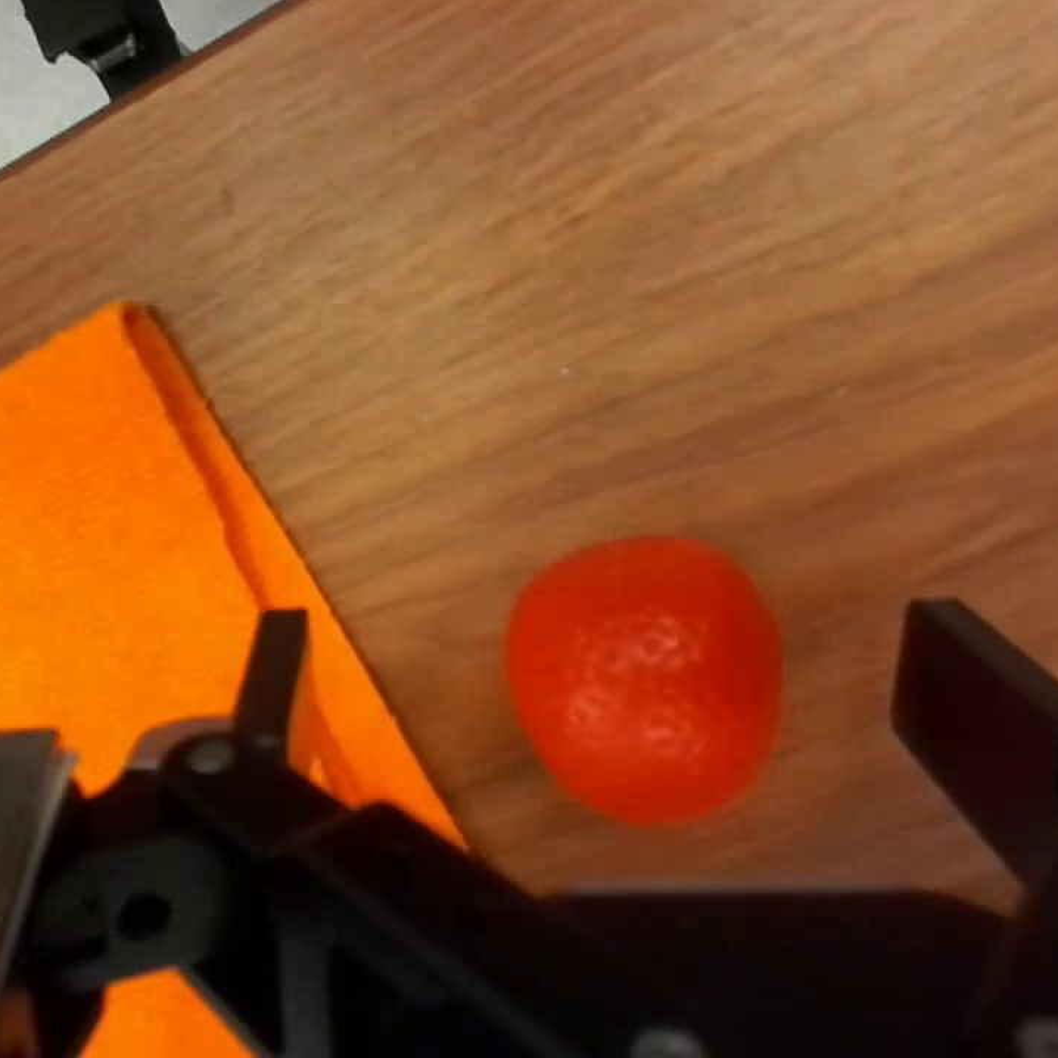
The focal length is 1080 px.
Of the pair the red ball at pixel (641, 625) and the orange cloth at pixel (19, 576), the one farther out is the orange cloth.
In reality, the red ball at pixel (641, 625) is 4cm wide.
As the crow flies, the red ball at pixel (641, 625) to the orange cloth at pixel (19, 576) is 12cm.
